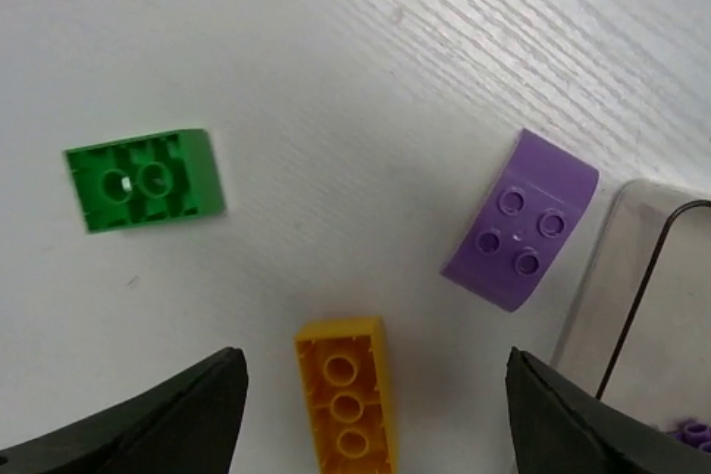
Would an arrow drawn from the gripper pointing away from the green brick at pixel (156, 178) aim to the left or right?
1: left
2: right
2
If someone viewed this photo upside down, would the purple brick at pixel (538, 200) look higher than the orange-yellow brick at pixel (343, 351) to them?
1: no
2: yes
1
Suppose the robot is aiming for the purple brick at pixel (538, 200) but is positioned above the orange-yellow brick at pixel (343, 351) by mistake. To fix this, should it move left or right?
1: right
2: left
1
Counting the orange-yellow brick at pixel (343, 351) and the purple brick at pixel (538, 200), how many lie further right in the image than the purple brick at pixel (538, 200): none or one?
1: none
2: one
1
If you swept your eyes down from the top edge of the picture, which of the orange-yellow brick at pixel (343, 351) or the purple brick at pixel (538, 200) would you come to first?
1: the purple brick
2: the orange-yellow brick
1
